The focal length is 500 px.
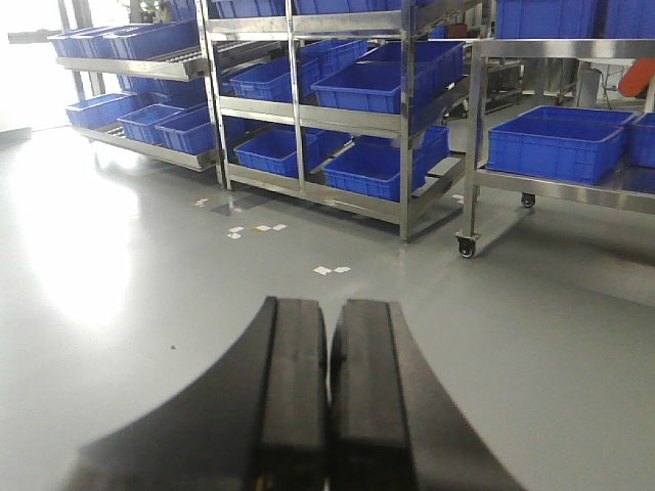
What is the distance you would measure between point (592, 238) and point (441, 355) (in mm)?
1082

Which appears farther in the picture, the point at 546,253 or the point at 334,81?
the point at 334,81

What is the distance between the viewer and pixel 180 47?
3402 mm

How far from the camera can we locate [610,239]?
7.148 feet

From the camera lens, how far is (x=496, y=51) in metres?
1.748

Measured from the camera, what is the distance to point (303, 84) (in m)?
2.614

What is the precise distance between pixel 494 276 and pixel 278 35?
148.8 centimetres

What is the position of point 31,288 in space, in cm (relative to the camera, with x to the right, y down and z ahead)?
(-119.3, 28.3, 215.2)

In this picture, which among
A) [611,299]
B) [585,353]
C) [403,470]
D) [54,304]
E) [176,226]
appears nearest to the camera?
[403,470]

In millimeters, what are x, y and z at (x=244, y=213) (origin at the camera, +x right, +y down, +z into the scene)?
(-384, -49, 2766)

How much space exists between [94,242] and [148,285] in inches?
24.20

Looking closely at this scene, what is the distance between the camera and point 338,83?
246.2 centimetres

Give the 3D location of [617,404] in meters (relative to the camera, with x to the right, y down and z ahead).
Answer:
(0.795, 0.479, 1.331)

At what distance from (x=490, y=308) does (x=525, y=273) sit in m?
0.301

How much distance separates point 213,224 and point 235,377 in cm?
262.3

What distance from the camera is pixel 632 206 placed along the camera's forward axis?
1.662 m

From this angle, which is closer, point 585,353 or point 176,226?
point 585,353

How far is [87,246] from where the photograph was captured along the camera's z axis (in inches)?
99.14

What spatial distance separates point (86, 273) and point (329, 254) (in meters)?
1.074

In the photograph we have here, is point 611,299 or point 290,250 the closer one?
point 611,299

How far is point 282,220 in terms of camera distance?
2.636 metres

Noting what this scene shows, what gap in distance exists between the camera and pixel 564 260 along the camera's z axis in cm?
204.6

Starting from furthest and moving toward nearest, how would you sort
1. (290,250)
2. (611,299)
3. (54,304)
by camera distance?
(290,250)
(54,304)
(611,299)
